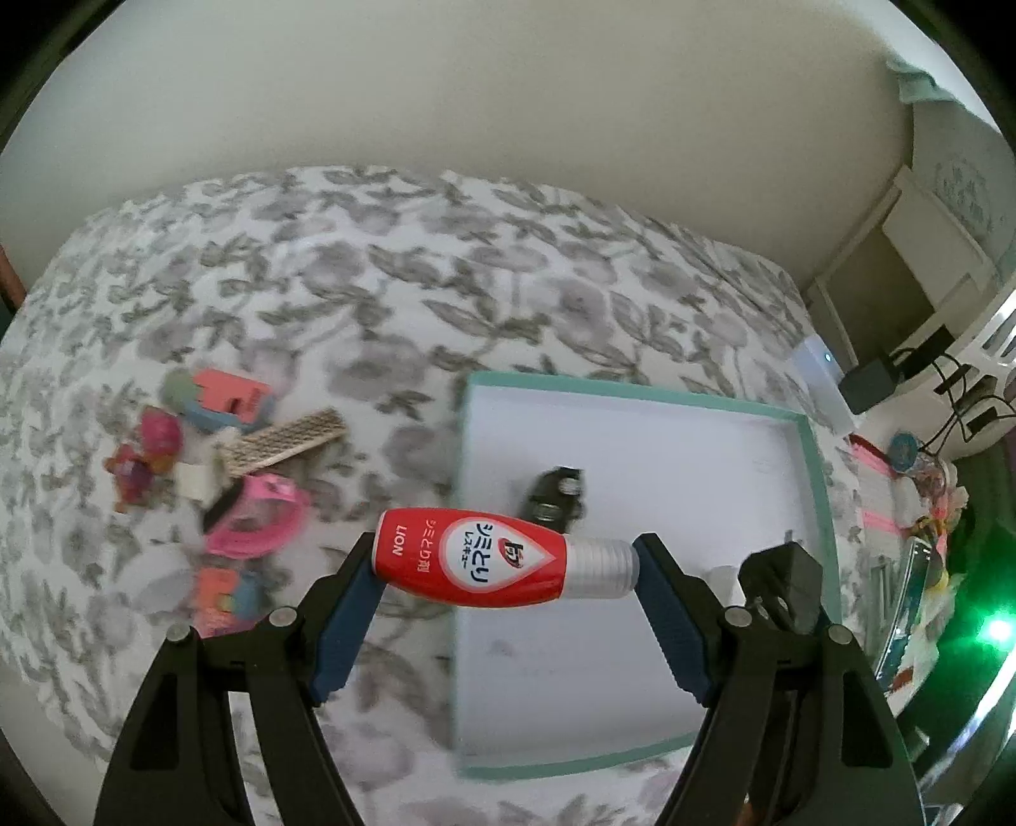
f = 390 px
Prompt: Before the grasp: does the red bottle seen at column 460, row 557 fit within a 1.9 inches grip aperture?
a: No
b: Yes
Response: b

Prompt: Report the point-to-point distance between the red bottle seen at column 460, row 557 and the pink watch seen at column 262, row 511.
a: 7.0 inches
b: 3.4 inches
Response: a

